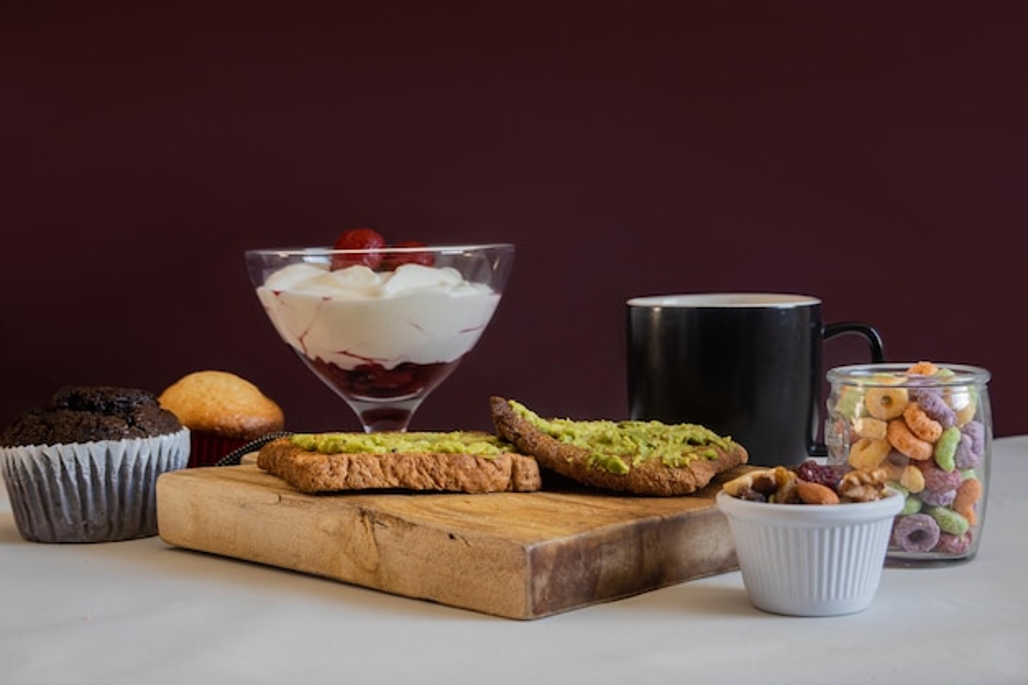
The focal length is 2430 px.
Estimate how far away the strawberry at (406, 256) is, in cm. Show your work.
Endpoints: (383, 261), (434, 257)
Real size ~ 2.2 cm
Size in the image = sqrt((434 - 383)**2 + (261 - 257)**2) = 51 px
Distance from the camera = focal length * real size / size in the image = 2430 * 2.2 / 51 = 104.8 cm
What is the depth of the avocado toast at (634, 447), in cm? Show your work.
Endpoints: (495, 430), (745, 464)
Real size ~ 9.7 cm
Size in the image = sqrt((745 - 495)**2 + (464 - 430)**2) = 252 px
Distance from the camera = focal length * real size / size in the image = 2430 * 9.7 / 252 = 93.5 cm
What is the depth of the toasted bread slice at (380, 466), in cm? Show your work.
Endpoints: (255, 460), (541, 482)
Real size ~ 10.8 cm
Size in the image = sqrt((541 - 255)**2 + (482 - 460)**2) = 287 px
Distance from the camera = focal length * real size / size in the image = 2430 * 10.8 / 287 = 91.4 cm
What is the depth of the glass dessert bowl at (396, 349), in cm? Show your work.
Endpoints: (245, 260), (513, 260)
Real size ~ 11.7 cm
Size in the image = 513 - 245 = 268 px
Distance from the camera = focal length * real size / size in the image = 2430 * 11.7 / 268 = 106.1 cm
